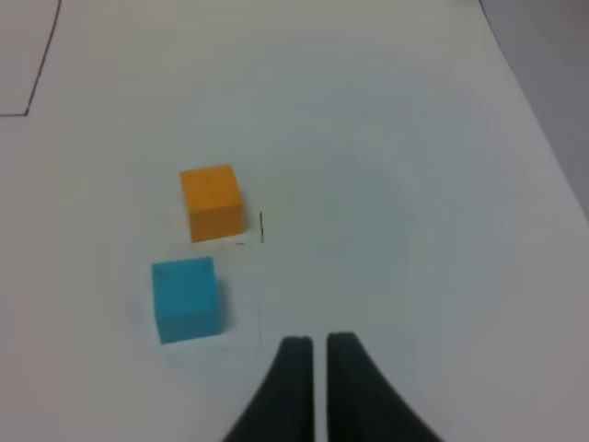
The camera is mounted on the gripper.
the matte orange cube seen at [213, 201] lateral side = Left
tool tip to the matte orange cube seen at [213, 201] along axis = 28.3 cm
